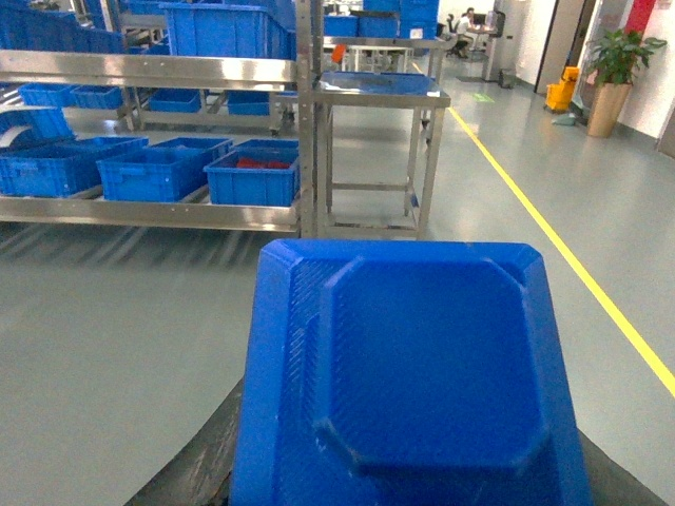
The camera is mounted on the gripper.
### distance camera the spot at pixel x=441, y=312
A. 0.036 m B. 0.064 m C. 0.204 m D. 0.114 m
B.

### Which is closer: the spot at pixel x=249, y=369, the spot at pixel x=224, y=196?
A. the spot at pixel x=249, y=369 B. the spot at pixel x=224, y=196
A.

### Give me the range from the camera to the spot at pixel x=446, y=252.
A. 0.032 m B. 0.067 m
B.

